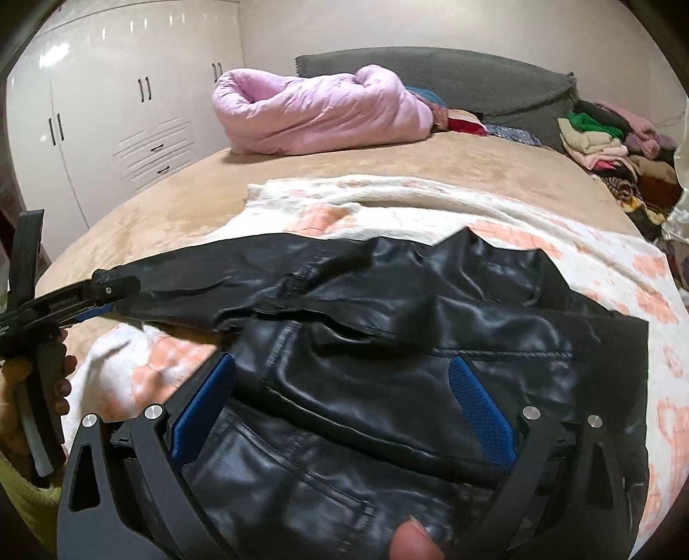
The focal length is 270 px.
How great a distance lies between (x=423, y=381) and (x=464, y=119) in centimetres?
159.5

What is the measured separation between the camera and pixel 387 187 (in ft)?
1.531

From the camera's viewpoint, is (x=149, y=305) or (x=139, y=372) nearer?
(x=139, y=372)

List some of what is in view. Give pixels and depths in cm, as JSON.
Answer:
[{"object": "rolled pink duvet", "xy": [319, 112], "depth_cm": 76.3}, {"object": "grey headboard", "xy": [452, 73], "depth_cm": 127.7}, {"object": "black leather jacket", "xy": [431, 345], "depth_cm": 21.6}]

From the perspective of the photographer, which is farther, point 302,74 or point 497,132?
point 302,74

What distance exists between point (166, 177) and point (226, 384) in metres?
2.300

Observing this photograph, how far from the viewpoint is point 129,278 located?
0.585 ft

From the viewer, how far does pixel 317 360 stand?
0.677 ft

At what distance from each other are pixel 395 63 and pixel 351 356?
2.073m

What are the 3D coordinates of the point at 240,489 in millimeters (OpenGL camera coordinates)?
(-73, -147, -134)

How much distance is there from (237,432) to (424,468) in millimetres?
142

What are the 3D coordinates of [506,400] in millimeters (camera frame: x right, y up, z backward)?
(58, -42, -74)

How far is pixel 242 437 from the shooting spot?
0.556ft

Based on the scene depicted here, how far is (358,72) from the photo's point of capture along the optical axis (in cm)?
106.4

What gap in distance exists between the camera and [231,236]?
0.422m

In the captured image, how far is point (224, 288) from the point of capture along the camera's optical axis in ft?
0.932

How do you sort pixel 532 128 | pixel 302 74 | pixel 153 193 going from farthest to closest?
1. pixel 302 74
2. pixel 532 128
3. pixel 153 193

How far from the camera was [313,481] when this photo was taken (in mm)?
143
